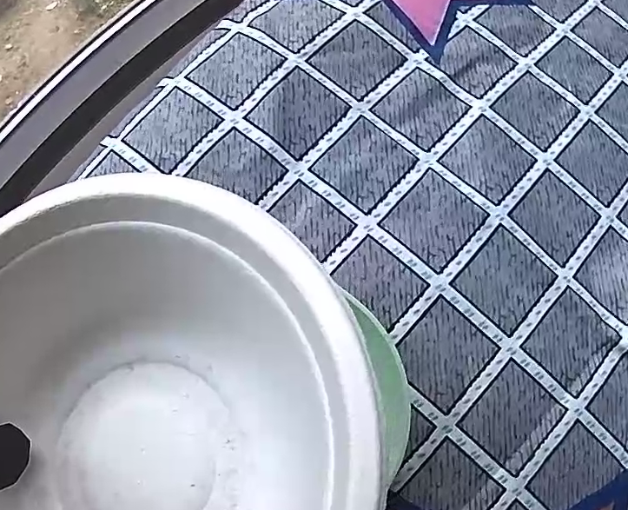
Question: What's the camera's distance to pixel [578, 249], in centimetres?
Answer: 21.4 centimetres or so.

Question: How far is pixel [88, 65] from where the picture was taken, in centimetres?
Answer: 69.4 centimetres.

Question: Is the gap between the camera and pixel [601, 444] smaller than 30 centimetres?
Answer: Yes.

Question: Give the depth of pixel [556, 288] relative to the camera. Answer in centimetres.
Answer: Pixel [556, 288] sits about 20.8 centimetres away.

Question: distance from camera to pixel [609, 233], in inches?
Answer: It's roughly 8.5 inches from the lens.

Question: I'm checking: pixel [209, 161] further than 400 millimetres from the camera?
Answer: No.

